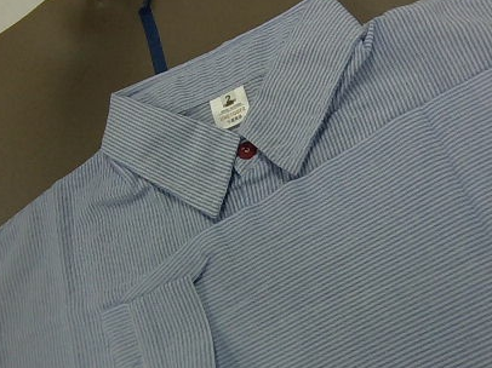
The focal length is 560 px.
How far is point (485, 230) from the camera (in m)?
0.289
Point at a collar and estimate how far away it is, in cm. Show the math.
Position in the image: (299, 51)
Opposite edges: (134, 170), (348, 61)
Apparent size = √((348 − 134)² + (170 − 61)²) = 240 px
Actual size ≈ 15.6 cm
Distance from the camera = focal length × actual size ÷ apparent size = 560 × 15.6 ÷ 240 = 36.4 cm
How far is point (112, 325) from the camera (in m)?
0.346
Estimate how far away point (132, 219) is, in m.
0.371
